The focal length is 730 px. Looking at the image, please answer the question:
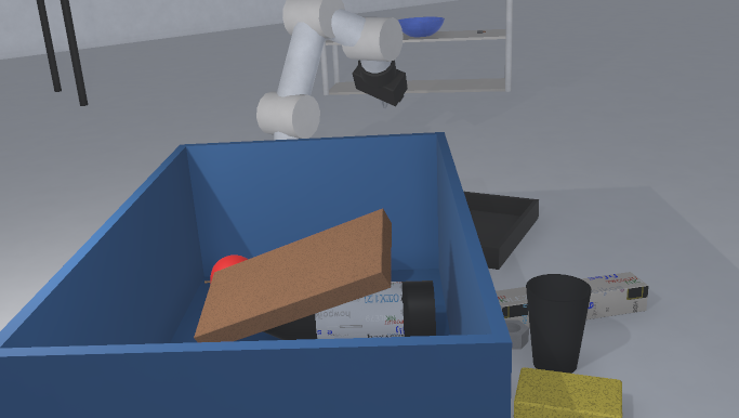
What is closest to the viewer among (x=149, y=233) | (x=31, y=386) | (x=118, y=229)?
(x=31, y=386)

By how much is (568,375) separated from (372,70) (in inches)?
31.97

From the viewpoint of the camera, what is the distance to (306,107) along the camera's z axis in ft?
4.42

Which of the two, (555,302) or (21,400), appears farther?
(555,302)

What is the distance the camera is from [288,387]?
54.5 centimetres

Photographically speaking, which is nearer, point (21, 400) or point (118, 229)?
point (21, 400)

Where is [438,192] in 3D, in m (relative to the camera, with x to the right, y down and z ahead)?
(0.102, -0.025, 1.081)

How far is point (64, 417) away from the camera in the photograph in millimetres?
558

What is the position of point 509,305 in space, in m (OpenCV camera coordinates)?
(0.181, 0.126, 0.956)

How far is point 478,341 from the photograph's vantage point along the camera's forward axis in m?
0.53

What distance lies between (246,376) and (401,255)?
0.62 metres

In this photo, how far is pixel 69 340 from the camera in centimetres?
67.4

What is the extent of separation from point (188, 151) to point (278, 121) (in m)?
0.28

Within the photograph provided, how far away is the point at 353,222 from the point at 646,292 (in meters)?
0.42

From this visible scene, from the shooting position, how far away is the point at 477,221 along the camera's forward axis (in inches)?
52.46

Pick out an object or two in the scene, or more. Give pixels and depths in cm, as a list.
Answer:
- sponge [569,403]: 77.2 cm
- cup [557,319]: 83.6 cm
- box [299,279]: 81.9 cm

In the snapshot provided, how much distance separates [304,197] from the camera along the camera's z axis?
3.662 feet

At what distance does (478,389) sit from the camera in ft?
1.78
